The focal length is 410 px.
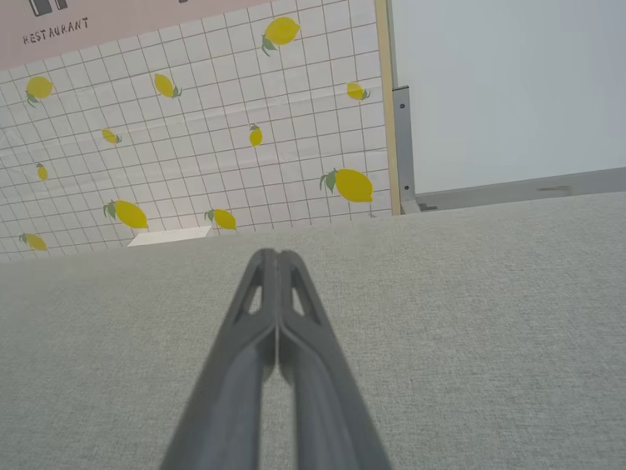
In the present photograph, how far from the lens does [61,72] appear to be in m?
0.852

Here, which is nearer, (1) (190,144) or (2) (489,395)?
(2) (489,395)

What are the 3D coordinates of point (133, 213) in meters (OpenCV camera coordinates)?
(-0.468, -0.056, 1.024)

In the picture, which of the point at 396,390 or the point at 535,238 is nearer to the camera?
the point at 396,390

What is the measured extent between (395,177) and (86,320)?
73.2 centimetres

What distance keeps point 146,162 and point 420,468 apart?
0.918m

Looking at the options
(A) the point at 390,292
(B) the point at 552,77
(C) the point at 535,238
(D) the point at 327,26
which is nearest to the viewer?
(A) the point at 390,292

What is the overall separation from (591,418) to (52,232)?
121.5 centimetres

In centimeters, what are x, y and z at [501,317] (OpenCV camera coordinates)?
(12.7, 5.6, 29.4)

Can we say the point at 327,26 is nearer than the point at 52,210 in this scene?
Yes

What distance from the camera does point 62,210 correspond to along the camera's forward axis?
1029mm

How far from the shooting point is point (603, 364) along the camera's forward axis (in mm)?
251

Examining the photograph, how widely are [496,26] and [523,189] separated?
16.22 inches

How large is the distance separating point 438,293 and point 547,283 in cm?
7.6

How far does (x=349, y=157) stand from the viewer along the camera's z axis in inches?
36.17

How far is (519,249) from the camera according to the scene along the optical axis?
36.5 cm

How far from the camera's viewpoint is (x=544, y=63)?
969 mm

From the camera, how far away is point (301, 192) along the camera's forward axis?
3.178ft

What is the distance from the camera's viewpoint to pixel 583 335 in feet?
0.892

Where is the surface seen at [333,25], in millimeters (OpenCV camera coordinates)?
(41, -409, 791)

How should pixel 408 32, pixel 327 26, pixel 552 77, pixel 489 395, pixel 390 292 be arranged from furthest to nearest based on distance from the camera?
pixel 552 77
pixel 408 32
pixel 327 26
pixel 390 292
pixel 489 395

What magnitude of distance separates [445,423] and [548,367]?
0.240ft

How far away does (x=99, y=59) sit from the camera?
836 millimetres
